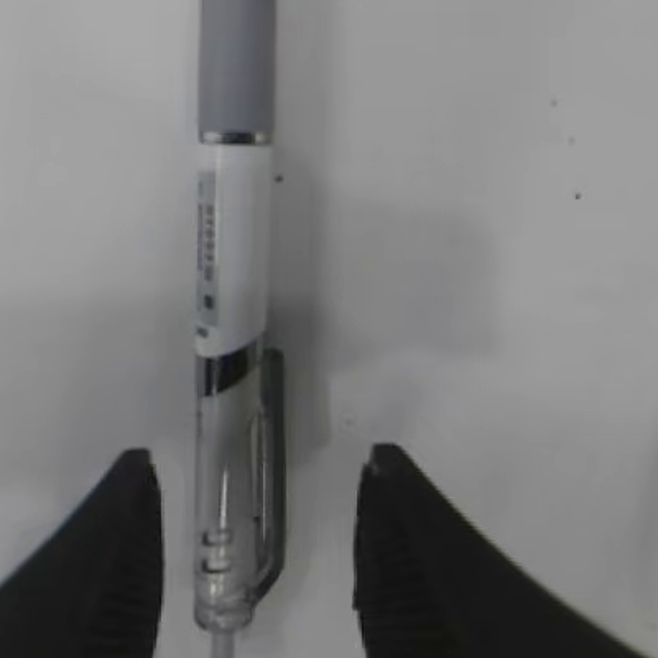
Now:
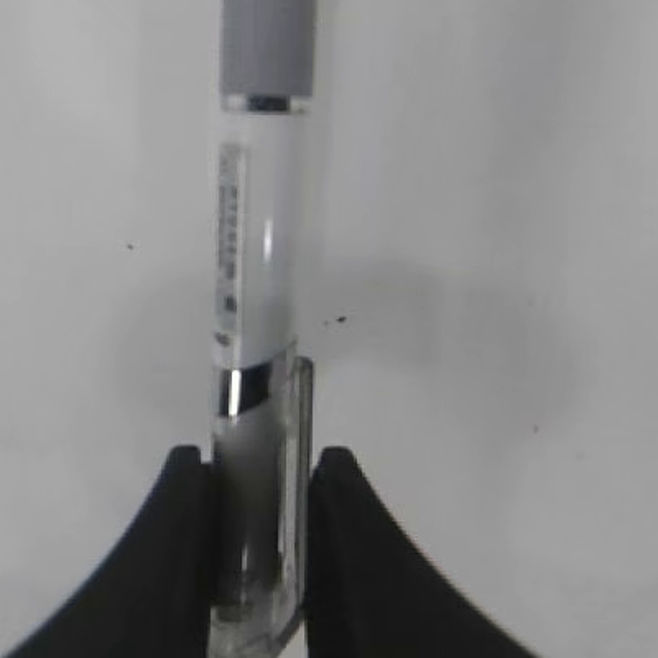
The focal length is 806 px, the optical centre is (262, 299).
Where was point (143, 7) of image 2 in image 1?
[76, 127]
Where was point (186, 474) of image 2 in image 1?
on the gripper
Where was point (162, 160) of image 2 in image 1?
[44, 277]
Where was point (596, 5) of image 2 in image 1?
[496, 278]
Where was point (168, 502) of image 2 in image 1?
on the gripper
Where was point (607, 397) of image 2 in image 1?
hidden
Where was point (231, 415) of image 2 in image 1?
moved
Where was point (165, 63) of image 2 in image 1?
[80, 187]
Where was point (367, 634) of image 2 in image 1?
on the gripper
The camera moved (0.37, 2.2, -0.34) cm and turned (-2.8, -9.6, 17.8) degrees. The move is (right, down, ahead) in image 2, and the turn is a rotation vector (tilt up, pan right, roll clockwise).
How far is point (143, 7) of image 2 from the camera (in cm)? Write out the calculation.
In image 1: (76, 127)
Lens distortion: small
Corrected for the turn = (76, 127) rotated by (2.8, 9.6, -17.8) degrees = (163, 135)
Shift in y = 135 - 7 = 128 px
Pixels from centre = 135 - 299 = -164 px
Depth = (focal length * move down - pixels from centre * move ahead) / shift = (806 * 2.2 - (-164) * (-0.34)) / 128 = (1773.2 - 55.76) / 128 = 1717.44 / 128 = 13.4 cm
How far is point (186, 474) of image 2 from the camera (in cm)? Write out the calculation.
In image 1: it moves with the camera, so can't triangulate
Estimated depth ≈ 10.6 cm
